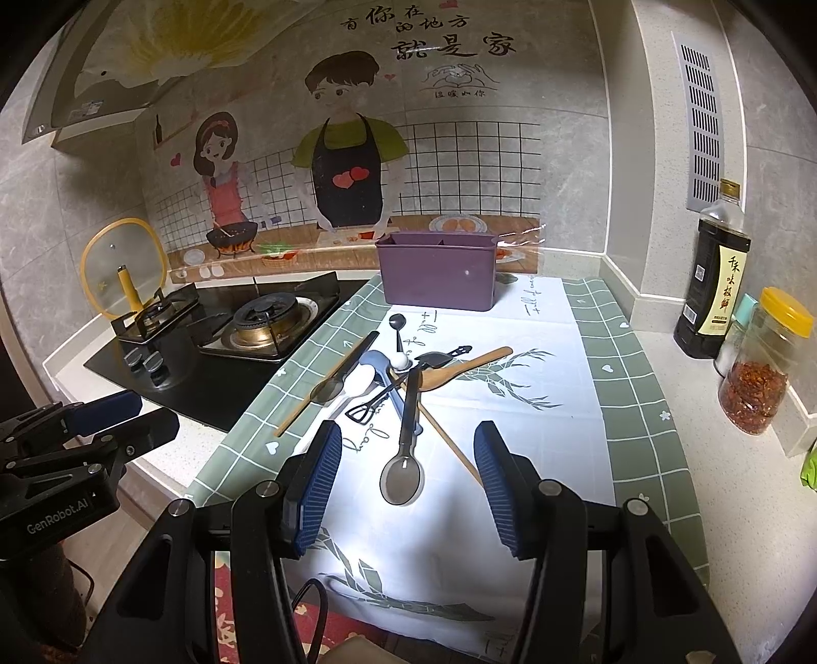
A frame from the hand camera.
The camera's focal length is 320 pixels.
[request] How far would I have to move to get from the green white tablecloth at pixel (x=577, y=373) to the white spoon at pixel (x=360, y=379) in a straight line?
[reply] About 25.9 centimetres
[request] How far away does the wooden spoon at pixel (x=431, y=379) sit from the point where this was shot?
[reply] About 35.6 centimetres
